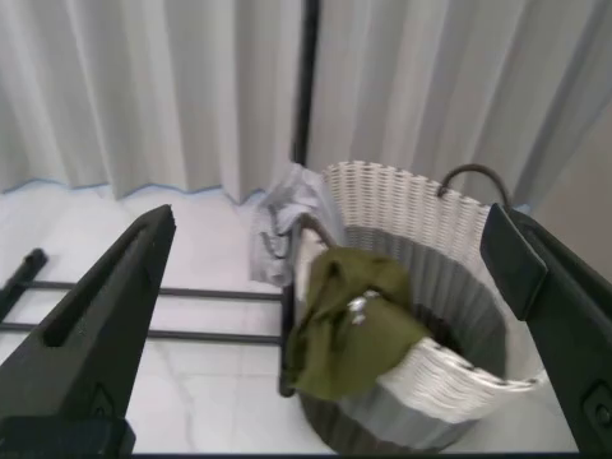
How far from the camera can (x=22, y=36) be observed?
1.175m

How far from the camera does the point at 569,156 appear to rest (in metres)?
1.419

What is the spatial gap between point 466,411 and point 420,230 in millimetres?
395

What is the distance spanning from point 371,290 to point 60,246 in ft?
3.505

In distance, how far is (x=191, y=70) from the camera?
1.255 metres

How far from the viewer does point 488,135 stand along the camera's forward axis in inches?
55.50

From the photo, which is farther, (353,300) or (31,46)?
(31,46)

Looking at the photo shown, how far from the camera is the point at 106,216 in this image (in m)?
1.340

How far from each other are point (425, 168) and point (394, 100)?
277 millimetres

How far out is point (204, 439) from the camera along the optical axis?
810 millimetres

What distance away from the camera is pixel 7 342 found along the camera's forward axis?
0.927 meters

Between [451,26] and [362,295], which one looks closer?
[362,295]

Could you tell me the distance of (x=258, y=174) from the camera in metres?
1.460

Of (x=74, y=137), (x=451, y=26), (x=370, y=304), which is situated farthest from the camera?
(x=74, y=137)

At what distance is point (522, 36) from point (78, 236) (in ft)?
4.808

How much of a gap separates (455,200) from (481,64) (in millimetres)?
733

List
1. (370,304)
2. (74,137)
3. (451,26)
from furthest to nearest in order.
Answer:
(74,137), (451,26), (370,304)

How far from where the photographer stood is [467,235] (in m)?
0.755

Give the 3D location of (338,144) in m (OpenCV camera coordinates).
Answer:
(0.109, -0.288, 1.406)

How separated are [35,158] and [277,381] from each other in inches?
46.73

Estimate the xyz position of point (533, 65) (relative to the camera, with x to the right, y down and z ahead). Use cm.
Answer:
(69.9, -50.4, 127.0)

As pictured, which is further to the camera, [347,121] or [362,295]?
[347,121]

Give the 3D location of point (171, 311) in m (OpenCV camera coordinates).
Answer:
(-0.346, 0.211, 1.051)
